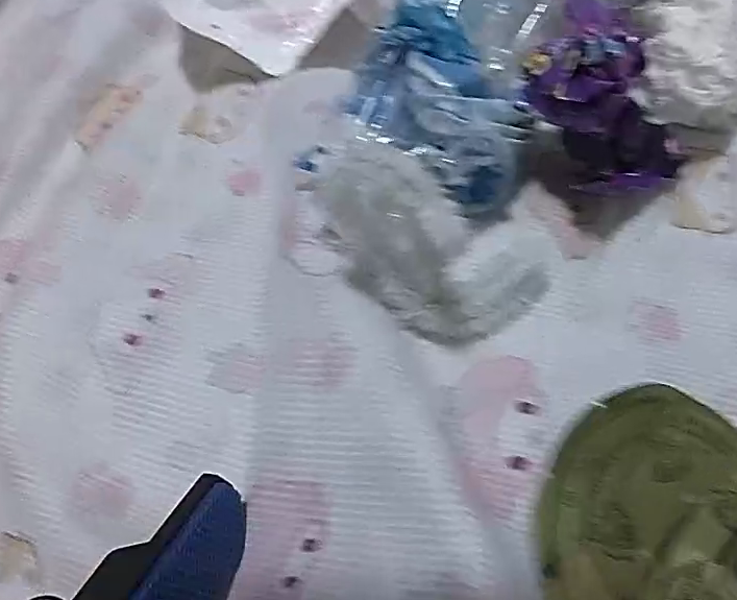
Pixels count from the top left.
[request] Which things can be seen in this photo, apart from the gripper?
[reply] Patterned fabric, blue bundle in plastic, shiny purple bundle, white fluffy items, rounded green object
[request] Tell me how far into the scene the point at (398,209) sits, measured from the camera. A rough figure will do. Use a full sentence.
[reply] Seen from the camera, the point at (398,209) lies at a depth of 133 millimetres.
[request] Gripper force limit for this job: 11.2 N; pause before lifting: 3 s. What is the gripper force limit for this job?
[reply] 11.2 N
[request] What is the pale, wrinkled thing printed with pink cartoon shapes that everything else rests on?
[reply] Cloth
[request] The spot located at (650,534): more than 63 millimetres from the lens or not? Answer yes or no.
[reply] Yes
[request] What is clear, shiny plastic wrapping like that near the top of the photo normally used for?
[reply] It is used to hold and protect the things inside it.
